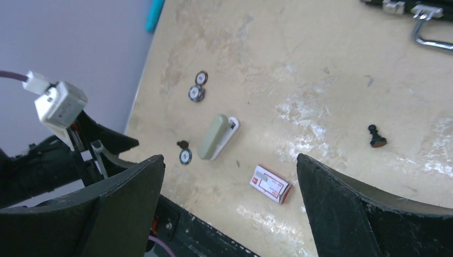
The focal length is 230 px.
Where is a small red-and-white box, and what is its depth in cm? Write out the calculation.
Location: (272, 186)
Opposite edges: (253, 174), (287, 195)
Apparent size = √((287 − 253)² + (195 − 174)²) = 40 px
True size ≈ 7.0 cm
Depth = focal length × true size ÷ apparent size = 230 × 7.0 ÷ 40 = 40.2 cm
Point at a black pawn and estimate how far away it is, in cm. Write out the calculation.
Location: (378, 142)
Opposite edges: (376, 126), (379, 147)
Apparent size = √((379 − 376)² + (147 − 126)²) = 21 px
True size ≈ 3.0 cm
Depth = focal length × true size ÷ apparent size = 230 × 3.0 ÷ 21 = 32.9 cm
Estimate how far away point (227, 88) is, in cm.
52.1
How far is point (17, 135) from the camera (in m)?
0.575
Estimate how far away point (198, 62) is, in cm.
59.1
